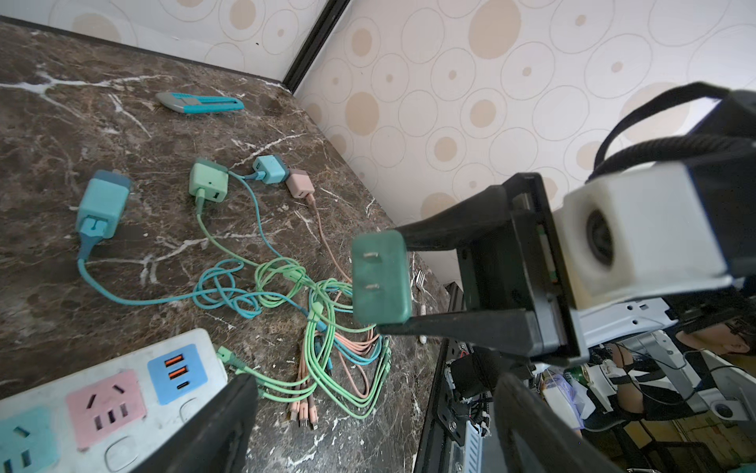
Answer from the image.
Hey, the gripper's getting a bit close to the teal socket at [108, 188] — which way should it scoot sideways to line up?
Answer:
Left
If the green plug at [382, 299] stays put, which way does the teal socket at [108, 188] go to reach it, right or left?
Answer:
Right
In this photo, which way must the teal socket at [108, 188] travel vertically to reach the green plug at [382, 299]: up or down?
Answer:
Down
